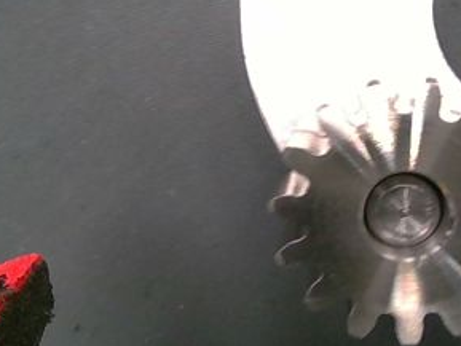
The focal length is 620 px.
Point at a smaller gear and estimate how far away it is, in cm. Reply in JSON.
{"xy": [401, 206], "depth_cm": 11.1}
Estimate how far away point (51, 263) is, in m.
0.156
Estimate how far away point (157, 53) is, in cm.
14.8
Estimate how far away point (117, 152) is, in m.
0.151
